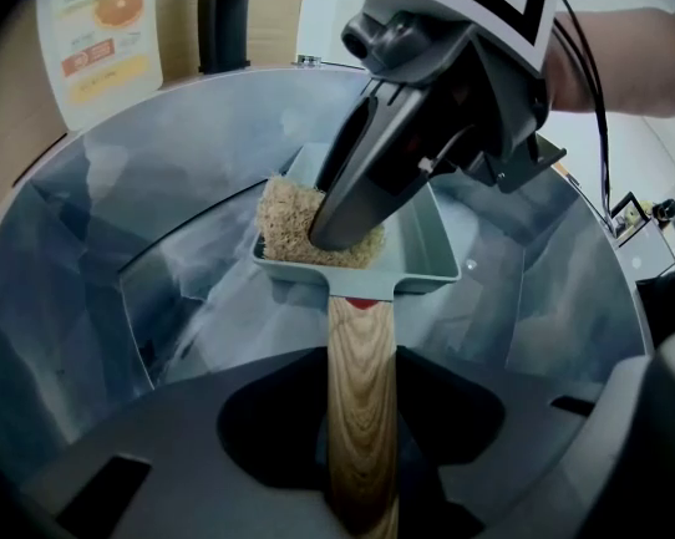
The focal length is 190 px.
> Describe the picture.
A gripper presses a tan scrubber into a pale green square pan with a wooden handle, inside a shiny metal basin.
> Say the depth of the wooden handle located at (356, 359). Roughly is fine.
approx. 9 centimeters
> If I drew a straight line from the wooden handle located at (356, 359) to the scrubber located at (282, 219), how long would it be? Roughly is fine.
approx. 9 centimeters
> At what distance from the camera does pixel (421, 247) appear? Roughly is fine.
approx. 19 centimeters
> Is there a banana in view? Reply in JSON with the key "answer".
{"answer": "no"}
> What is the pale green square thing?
It is a pan.
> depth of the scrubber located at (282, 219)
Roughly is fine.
approx. 11 centimeters
